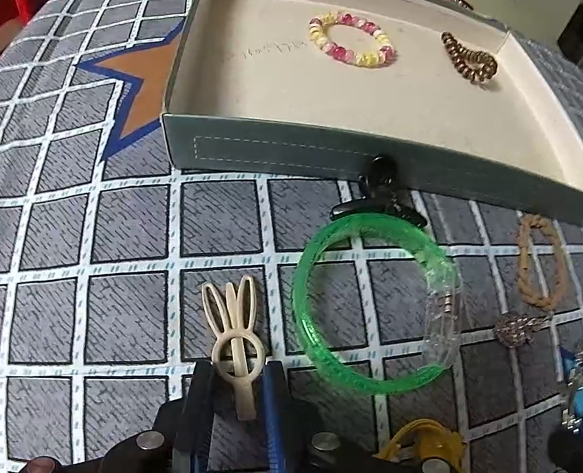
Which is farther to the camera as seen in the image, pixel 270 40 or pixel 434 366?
pixel 270 40

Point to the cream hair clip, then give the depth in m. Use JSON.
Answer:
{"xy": [236, 342], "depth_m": 0.129}

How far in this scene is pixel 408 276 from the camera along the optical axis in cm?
15.8

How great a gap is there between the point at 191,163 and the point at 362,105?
108 mm

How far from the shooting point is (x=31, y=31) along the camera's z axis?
21.5cm

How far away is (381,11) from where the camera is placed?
0.896 feet

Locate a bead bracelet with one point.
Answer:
(352, 39)

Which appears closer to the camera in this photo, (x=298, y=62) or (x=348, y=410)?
(x=348, y=410)

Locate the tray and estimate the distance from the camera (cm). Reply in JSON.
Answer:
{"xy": [352, 151], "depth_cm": 15.2}

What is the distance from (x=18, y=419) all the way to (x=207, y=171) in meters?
0.142

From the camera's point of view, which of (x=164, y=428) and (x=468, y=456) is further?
(x=468, y=456)

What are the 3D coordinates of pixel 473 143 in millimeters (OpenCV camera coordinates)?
(120, -63, 209)

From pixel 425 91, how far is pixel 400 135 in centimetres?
6.1

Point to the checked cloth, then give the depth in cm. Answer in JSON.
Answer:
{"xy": [39, 302], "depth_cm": 12.4}

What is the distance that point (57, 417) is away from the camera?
0.342 ft

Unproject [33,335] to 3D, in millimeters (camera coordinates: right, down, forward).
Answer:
(-107, 39, 117)

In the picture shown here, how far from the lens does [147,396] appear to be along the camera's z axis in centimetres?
11.6

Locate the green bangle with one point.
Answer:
(375, 308)

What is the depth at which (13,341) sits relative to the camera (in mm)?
114

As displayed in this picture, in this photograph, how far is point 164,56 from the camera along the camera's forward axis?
0.682ft

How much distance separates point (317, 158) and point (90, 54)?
18.8 cm

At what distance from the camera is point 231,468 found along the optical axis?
0.109 m
